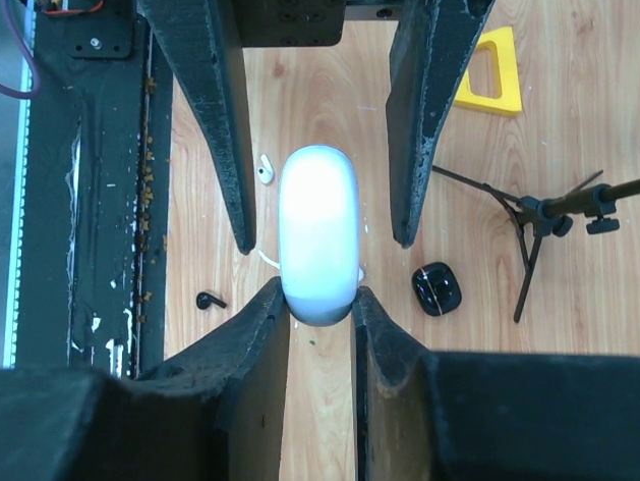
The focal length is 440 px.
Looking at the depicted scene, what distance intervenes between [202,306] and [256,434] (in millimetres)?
383

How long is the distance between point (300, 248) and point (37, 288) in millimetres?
456

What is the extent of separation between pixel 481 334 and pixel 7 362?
0.495m

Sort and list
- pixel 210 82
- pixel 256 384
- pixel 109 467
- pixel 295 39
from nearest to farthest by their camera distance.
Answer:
pixel 109 467, pixel 256 384, pixel 210 82, pixel 295 39

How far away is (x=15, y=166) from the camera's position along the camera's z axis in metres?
0.476

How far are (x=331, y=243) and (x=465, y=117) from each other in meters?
0.415

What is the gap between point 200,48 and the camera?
0.365 feet

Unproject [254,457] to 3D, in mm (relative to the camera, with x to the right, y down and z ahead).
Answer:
(-13, 44, 88)

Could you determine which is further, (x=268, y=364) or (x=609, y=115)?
(x=609, y=115)

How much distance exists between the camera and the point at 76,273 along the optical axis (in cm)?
46.8

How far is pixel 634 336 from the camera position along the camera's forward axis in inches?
17.86

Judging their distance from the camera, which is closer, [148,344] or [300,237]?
[300,237]

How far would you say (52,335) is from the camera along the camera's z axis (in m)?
0.462

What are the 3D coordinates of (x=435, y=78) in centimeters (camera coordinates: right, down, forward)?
(3.2, -4.4, 11.8)

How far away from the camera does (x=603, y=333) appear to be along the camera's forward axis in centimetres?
45.5

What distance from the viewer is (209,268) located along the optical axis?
46.7cm

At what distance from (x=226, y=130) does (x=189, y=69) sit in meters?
0.018

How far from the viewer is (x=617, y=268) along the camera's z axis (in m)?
0.460

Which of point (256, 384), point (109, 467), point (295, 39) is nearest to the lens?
point (109, 467)

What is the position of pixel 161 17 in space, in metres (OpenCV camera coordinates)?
(-0.038, -0.054, 0.107)

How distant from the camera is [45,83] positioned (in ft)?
1.580

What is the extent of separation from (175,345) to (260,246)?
0.136m

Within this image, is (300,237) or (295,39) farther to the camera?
(295,39)
